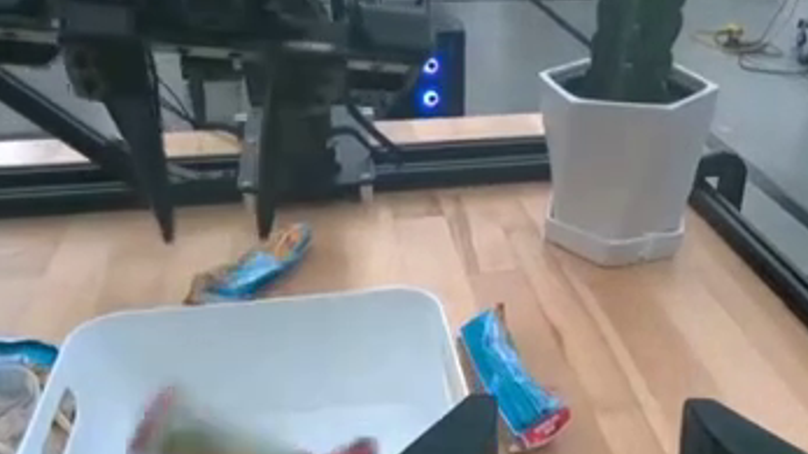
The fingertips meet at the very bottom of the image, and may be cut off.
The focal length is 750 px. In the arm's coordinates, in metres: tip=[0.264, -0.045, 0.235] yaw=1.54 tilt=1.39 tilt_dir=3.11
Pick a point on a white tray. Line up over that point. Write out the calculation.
White tray: pixel (250, 373)
Spot straight below the gripper: below the image
Offset right in the image ≈ -0.165 m
Offset up in the image ≈ 0.278 m
Image right, in the arm's axes = (cos(yaw), sin(yaw)) = (cos(1.54), sin(1.54)) = (0.031, 1.000)
Image up, in the arm's axes = (-sin(yaw), cos(yaw)) = (-1.000, 0.031)
Move = offset right × image right + offset up × image up = -0.165 × (0.031, 1.000) + 0.278 × (-1.000, 0.031) = (-0.283, -0.156) m
Goal = tip + move = (0.264, -0.045) + (-0.283, -0.156) = (-0.019, -0.201) m
Distance to move = √((-0.283)² + (-0.156)²) = 0.323 m
Lined up already (within 0.02 m)? 0.323 ≥ 0.02, so no
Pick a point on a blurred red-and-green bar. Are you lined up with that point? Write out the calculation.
Blurred red-and-green bar: pixel (250, 445)
Spot straight below the gripper: below the image
Offset right in the image ≈ -0.163 m
Offset up in the image ≈ 0.254 m
Image right, in the arm's axes = (cos(yaw), sin(yaw)) = (cos(1.54), sin(1.54)) = (0.031, 1.000)
Image up, in the arm's axes = (-sin(yaw), cos(yaw)) = (-1.000, 0.031)
Move = offset right × image right + offset up × image up = -0.163 × (0.031, 1.000) + 0.254 × (-1.000, 0.031) = (-0.259, -0.155) m
Goal = tip + move = (0.264, -0.045) + (-0.259, -0.155) = (0.005, -0.200) m
Distance to move = √((-0.259)² + (-0.155)²) = 0.302 m
Lined up (within 0.02 m)? 0.302 ≥ 0.02, so no
